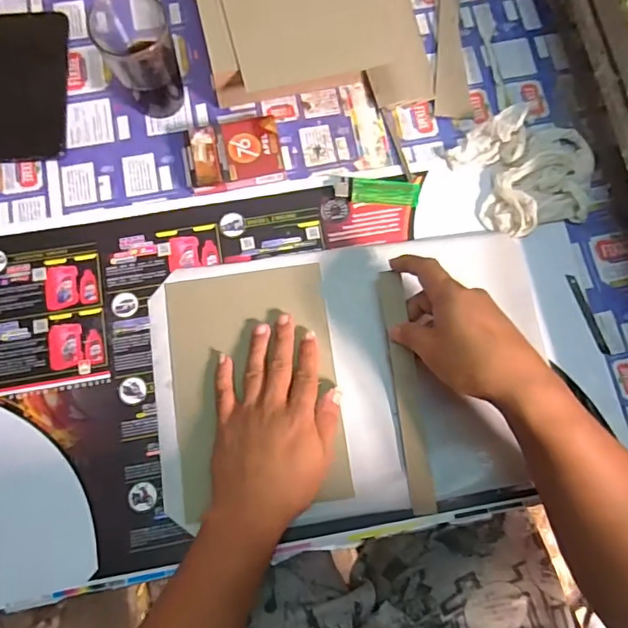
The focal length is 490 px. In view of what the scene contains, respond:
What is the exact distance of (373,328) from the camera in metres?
0.449

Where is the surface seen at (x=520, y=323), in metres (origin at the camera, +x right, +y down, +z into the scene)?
(0.193, 0.009, 0.462)

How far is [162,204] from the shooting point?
47.8 cm

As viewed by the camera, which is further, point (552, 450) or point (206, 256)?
point (206, 256)

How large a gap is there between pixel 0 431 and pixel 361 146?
0.422m

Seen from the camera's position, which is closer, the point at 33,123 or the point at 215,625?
the point at 215,625

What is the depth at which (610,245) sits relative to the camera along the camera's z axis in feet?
1.571

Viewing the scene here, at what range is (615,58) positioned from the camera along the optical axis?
42.5 cm

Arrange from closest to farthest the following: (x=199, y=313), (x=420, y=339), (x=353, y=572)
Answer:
(x=420, y=339) < (x=199, y=313) < (x=353, y=572)

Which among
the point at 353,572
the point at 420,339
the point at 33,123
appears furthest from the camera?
the point at 33,123

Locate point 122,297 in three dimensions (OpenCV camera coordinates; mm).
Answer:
(-177, -15, 457)

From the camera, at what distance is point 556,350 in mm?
451

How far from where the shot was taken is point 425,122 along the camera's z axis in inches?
19.84

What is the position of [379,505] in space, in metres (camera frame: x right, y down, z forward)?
(0.055, 0.162, 0.417)

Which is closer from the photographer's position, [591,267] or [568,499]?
[568,499]

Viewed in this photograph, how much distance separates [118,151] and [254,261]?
0.592 ft

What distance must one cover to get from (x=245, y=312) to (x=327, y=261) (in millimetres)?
90

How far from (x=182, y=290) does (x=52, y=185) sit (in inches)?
6.69

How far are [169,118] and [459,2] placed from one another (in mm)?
335

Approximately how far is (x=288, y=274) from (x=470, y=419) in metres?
0.209

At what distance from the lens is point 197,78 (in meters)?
0.510

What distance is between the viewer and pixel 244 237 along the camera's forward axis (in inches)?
18.65

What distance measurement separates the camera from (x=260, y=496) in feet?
1.216
